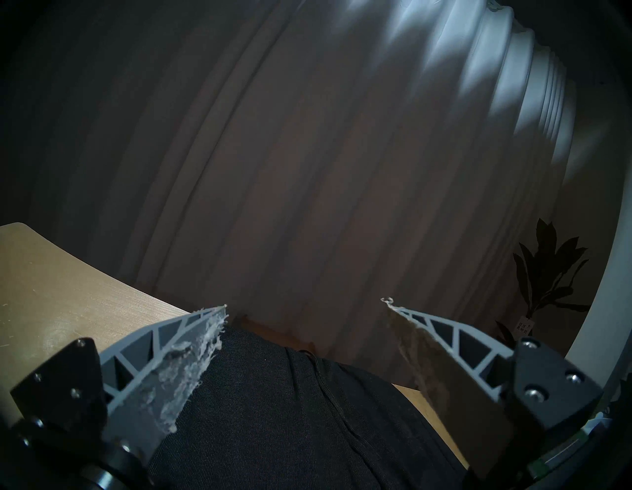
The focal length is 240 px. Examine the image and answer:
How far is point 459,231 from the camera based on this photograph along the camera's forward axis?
1135 millimetres

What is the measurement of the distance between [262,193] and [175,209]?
36.3 centimetres

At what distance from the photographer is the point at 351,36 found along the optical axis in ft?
3.109

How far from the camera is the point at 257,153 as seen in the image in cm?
97.2

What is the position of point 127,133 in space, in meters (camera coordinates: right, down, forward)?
(-0.750, -0.448, 0.851)

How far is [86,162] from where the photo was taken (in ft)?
2.760

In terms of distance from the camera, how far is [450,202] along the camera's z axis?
1121 millimetres

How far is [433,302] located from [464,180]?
2.075 ft

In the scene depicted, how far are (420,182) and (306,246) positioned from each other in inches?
24.05

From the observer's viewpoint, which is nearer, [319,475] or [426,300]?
[319,475]

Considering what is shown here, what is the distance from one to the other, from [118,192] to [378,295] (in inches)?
49.27

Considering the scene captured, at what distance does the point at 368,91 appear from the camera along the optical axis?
3.316ft

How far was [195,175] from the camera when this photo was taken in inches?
36.76

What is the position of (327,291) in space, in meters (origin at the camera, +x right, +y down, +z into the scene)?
(0.073, 0.229, 1.157)

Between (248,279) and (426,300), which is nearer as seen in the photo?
(248,279)

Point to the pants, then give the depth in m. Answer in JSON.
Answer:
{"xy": [290, 410], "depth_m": 0.305}

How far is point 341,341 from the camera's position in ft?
3.995

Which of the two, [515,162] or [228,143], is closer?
[228,143]
